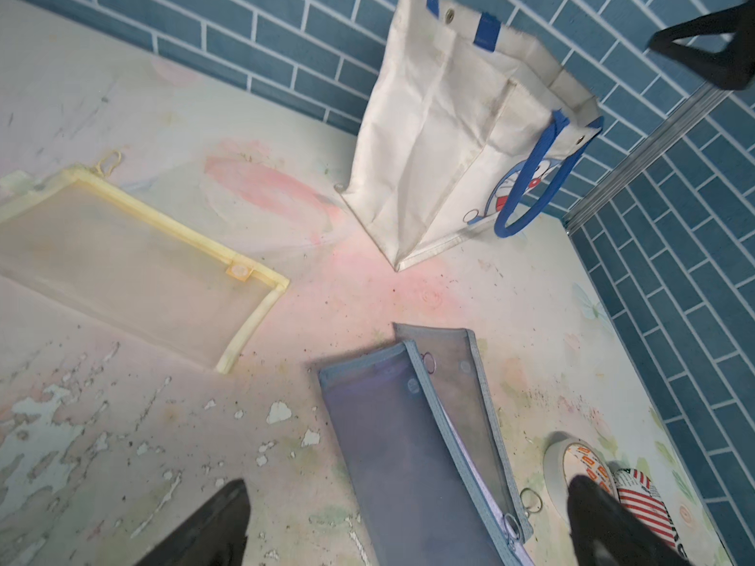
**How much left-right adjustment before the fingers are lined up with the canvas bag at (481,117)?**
Right by 7.2 centimetres.

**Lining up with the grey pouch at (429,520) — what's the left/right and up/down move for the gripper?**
Right by 2.0 centimetres, then down by 22.1 centimetres.

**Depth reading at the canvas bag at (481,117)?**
Approx. 32.0 centimetres.

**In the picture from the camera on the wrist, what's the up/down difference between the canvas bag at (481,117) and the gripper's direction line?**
Up by 9.2 centimetres.

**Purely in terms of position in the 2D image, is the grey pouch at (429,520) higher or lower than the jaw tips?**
Lower.

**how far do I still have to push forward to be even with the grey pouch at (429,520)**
Approx. 11.9 centimetres.

